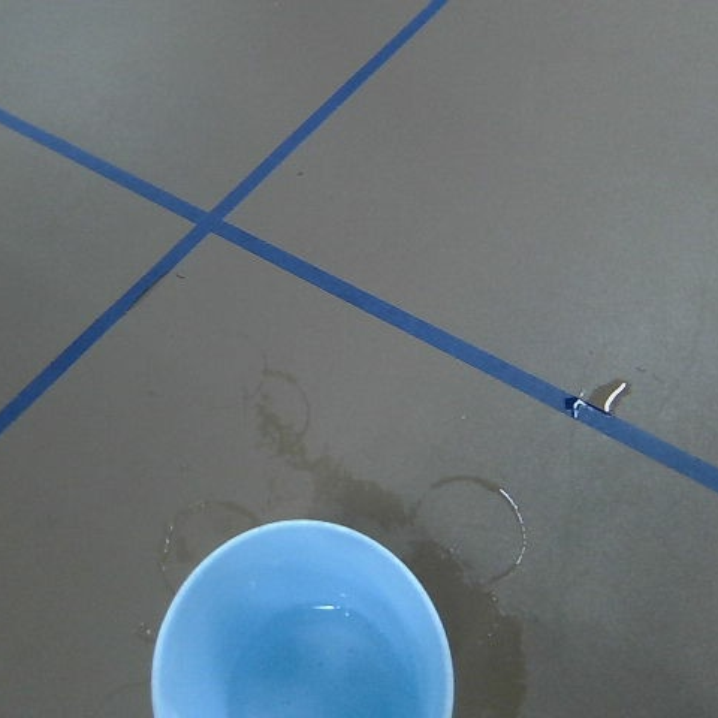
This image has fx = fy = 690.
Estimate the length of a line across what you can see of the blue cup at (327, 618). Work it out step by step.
Physical span ≈ 7.5 cm
Opposite edges: (163, 618), (440, 618)
Span in pixels = 440 - 163 = 277 px
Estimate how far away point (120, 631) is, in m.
0.265
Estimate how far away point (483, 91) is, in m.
0.413
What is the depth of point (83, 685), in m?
0.256
